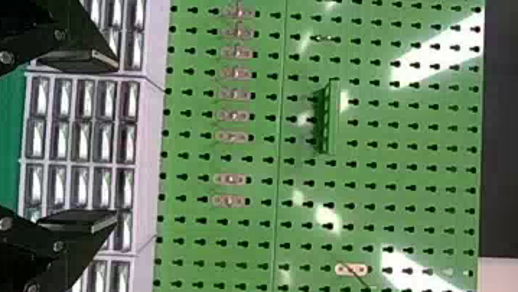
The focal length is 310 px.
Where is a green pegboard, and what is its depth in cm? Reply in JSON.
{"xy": [358, 190], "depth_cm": 74.8}
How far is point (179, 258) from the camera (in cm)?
73.0
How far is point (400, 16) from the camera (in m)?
0.764
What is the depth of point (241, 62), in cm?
74.8
